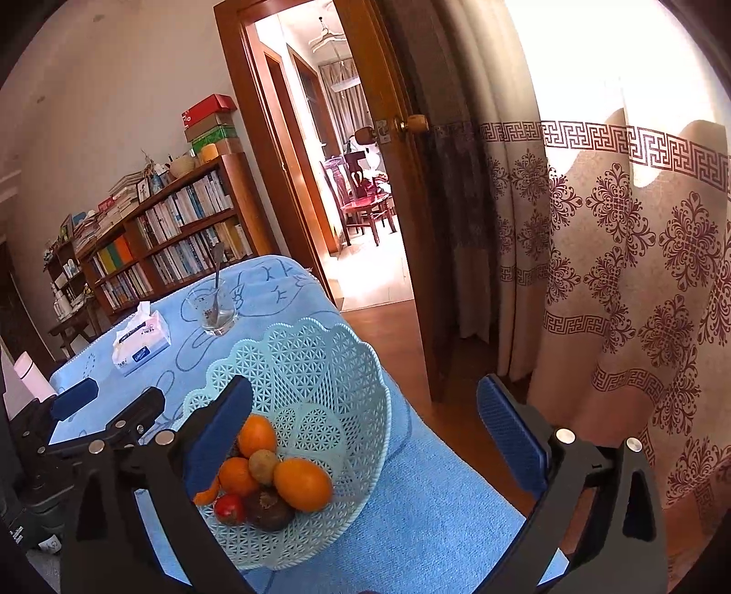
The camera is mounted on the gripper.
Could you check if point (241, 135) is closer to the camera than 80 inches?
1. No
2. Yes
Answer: 2
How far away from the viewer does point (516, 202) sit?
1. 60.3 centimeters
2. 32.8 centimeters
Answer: 1
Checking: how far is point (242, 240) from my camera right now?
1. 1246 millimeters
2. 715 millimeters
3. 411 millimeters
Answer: 1
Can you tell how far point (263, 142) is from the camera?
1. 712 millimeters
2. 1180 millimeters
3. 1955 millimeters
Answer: 2
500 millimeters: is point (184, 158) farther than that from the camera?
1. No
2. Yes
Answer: 2
